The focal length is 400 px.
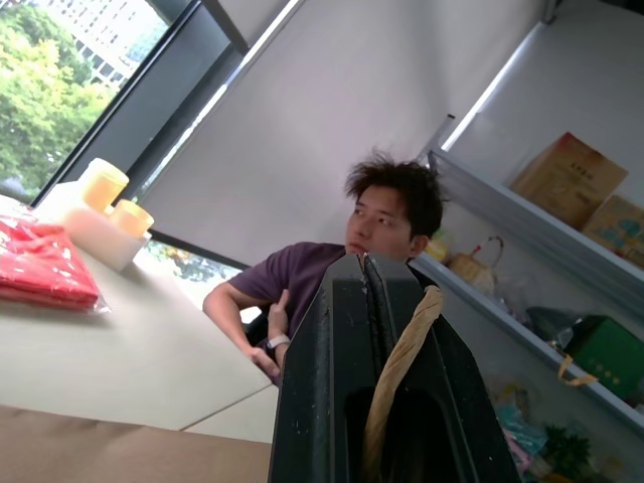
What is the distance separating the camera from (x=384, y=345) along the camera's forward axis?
6.4cm

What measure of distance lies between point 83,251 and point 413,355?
637 millimetres

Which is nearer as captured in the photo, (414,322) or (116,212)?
(414,322)

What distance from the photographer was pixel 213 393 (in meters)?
0.49

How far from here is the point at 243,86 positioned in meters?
1.03

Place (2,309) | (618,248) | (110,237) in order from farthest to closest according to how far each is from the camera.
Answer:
(618,248) → (110,237) → (2,309)

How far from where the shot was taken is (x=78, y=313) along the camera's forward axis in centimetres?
44.1

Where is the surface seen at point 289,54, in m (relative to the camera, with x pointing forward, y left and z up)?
(1.077, 0.091, 0.513)

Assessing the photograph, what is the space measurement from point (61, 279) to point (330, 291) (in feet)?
1.49

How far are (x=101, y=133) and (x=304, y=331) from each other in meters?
1.12

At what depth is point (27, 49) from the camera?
1023mm

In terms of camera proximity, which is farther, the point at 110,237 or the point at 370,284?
the point at 110,237

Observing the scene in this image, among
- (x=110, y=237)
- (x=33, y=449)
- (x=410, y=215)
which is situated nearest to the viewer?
(x=33, y=449)

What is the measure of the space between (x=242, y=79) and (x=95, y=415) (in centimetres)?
89.1

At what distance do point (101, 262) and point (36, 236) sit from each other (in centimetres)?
13.4

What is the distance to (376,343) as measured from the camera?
0.07m

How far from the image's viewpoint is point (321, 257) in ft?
3.27

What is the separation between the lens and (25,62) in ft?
3.38

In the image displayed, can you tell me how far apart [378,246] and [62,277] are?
23.59 inches

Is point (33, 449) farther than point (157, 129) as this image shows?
No

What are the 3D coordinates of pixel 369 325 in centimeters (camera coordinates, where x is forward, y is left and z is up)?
(6.7, -0.8, -1.4)

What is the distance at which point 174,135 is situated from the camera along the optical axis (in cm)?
97.5

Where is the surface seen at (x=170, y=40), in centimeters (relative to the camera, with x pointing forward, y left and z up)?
(100.0, 38.7, 51.5)
